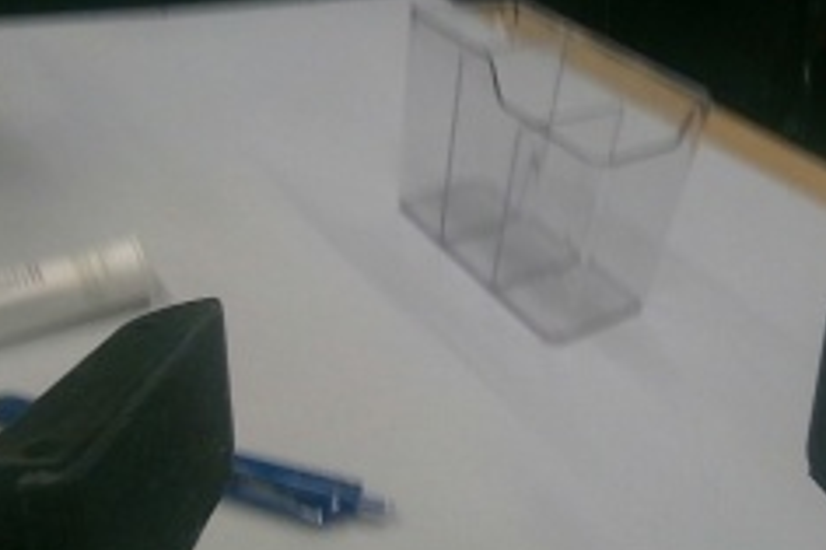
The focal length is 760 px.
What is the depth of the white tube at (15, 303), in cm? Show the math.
Physical span: about 2.6 cm
Edges: (6, 266), (24, 333)
Span in the image = sqrt((24 - 6)^2 + (333 - 266)^2) = 69 px
Depth = focal length * physical span / span in the image = 760 * 2.6 / 69 = 28.6 cm
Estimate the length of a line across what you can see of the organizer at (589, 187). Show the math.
Physical span: about 12.4 cm
Edges: (408, 127), (670, 215)
Span in the image = sqrt((670 - 408)^2 + (215 - 127)^2) = 276 px
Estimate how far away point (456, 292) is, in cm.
34.0
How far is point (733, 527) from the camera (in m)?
0.250
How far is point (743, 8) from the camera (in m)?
1.569
